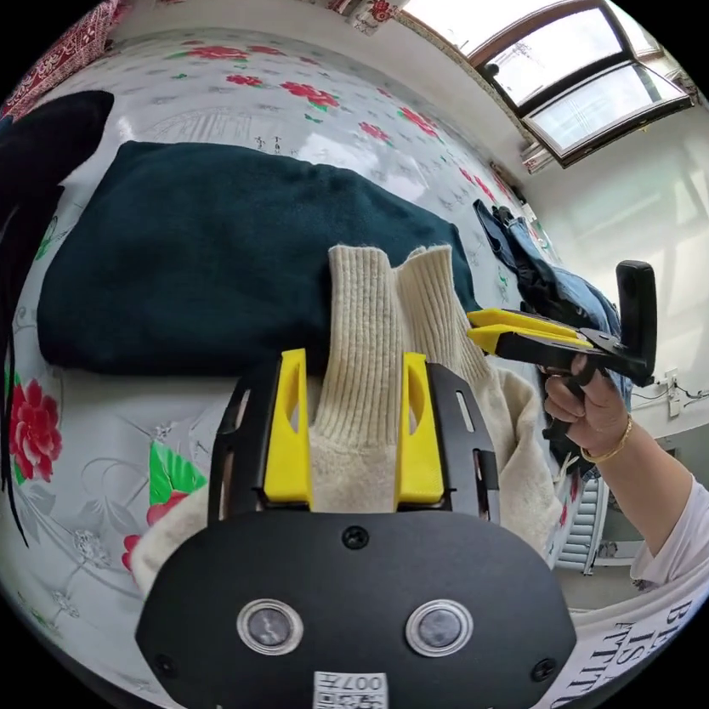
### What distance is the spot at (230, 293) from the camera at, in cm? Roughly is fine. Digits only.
14

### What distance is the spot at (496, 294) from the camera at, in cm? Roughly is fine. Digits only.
40

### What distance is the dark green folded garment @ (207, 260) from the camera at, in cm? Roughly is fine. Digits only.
14

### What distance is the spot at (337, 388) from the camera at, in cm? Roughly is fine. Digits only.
16

